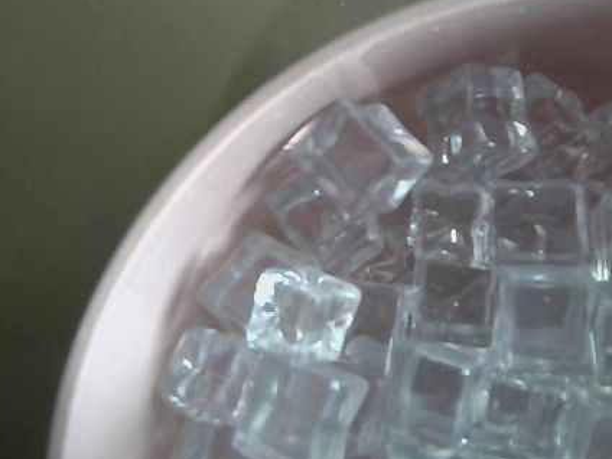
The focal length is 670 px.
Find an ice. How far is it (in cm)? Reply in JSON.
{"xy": [305, 308], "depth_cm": 15.7}
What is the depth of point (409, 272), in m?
0.16
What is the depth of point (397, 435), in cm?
16.4
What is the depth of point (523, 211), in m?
0.16
